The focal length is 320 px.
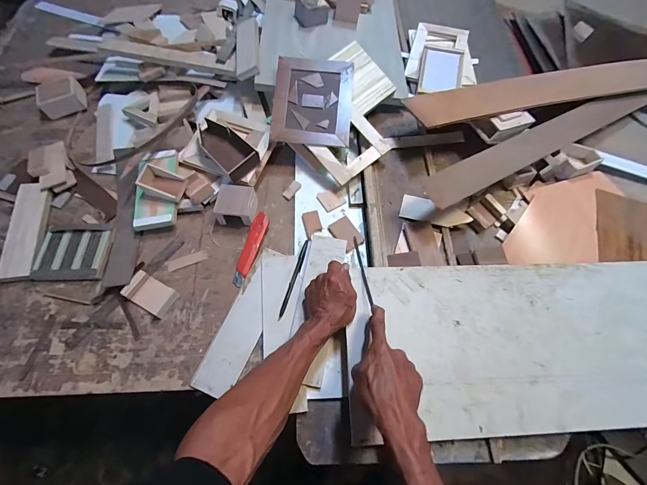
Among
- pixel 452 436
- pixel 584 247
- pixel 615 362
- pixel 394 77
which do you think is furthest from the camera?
pixel 394 77

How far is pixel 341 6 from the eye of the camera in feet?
2.573

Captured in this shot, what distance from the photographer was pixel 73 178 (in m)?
0.675

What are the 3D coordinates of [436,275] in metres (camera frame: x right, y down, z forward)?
(0.196, 0.058, 0.548)

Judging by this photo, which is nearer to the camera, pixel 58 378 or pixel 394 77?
pixel 58 378

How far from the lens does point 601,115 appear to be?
2.297ft

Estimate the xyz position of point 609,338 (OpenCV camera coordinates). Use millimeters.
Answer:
(460, 154, 511)

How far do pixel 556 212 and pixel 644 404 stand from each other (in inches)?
12.98

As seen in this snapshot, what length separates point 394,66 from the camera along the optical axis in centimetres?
76.4

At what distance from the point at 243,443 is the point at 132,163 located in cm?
55.5

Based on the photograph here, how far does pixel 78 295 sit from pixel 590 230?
95.6 centimetres

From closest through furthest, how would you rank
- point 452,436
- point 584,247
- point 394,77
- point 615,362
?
point 452,436 < point 615,362 < point 584,247 < point 394,77

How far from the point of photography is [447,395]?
46.8 cm

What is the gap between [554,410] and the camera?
46.4cm

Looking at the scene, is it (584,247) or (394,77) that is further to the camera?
(394,77)

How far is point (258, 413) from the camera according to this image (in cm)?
33.3

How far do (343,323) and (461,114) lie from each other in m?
0.454

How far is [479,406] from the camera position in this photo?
464 mm

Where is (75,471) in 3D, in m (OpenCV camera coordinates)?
(-0.836, 0.771, 1.069)

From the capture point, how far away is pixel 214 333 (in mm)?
544

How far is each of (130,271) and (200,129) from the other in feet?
1.067

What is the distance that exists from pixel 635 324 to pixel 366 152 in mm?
551

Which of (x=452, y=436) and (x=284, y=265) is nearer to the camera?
(x=452, y=436)
